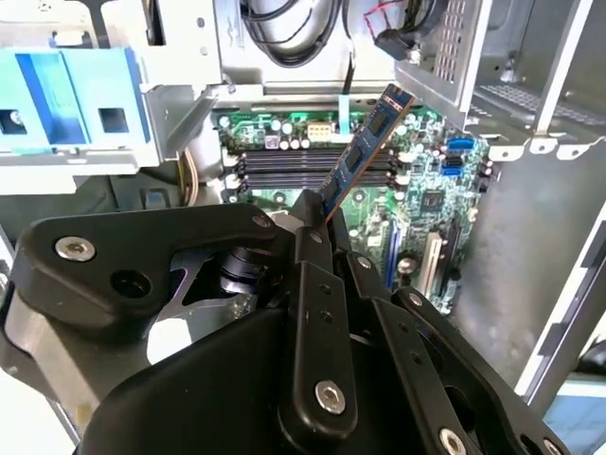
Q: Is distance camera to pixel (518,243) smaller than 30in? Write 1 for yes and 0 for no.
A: 1
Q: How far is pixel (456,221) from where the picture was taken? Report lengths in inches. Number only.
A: 14.5
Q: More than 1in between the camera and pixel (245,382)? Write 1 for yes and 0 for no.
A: 1
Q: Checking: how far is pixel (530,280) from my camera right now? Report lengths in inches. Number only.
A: 11.7
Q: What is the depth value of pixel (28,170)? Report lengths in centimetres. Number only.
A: 17.5
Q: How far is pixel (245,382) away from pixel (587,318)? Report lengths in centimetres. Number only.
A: 25.5
